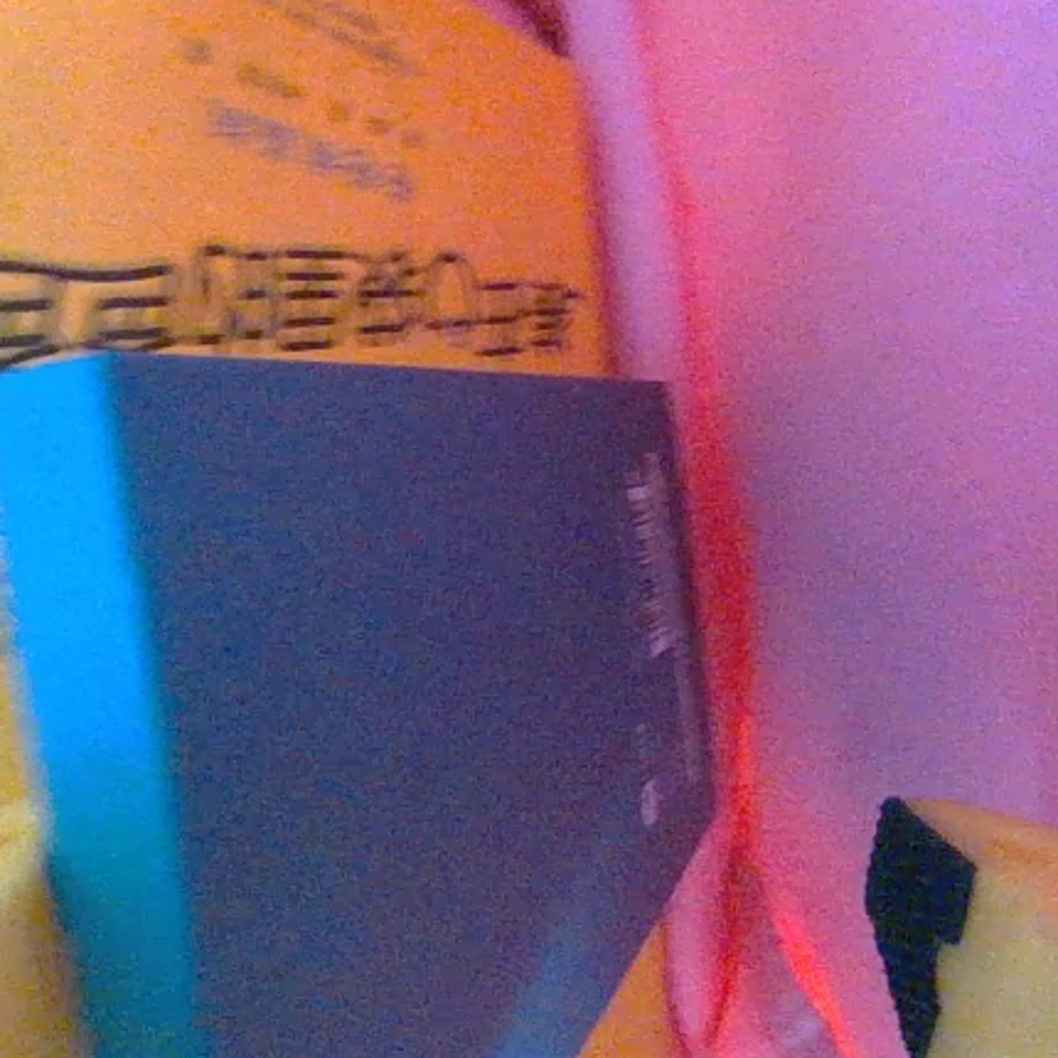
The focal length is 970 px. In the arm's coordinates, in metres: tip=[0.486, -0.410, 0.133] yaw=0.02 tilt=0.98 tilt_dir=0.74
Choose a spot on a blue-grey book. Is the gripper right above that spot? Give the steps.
Blue-grey book: pixel (377, 704)
Going straight down, the gripper lands at: (451, 827)
Error right in the image ≈ -0.011 m
Error up in the image ≈ 0.013 m
Image right, in the arm's axes = (cos(yaw), sin(yaw)) = (cos(0.02), sin(0.02)) = (1.000, 0.020)
Image up, in the arm's axes = (-sin(yaw), cos(yaw)) = (-0.020, 1.000)
Move = error right × image right + error up × image up = -0.011 × (1.000, 0.020) + 0.013 × (-0.020, 1.000) = (-0.011, 0.013) m
Target = tip + move = (0.486, -0.410) + (-0.011, 0.013) = (0.475, -0.397) m
Length of the move = √((-0.011)² + 0.013²) = 0.017 m
Lined up (within 0.02 m)? 0.017 < 0.02, so yes
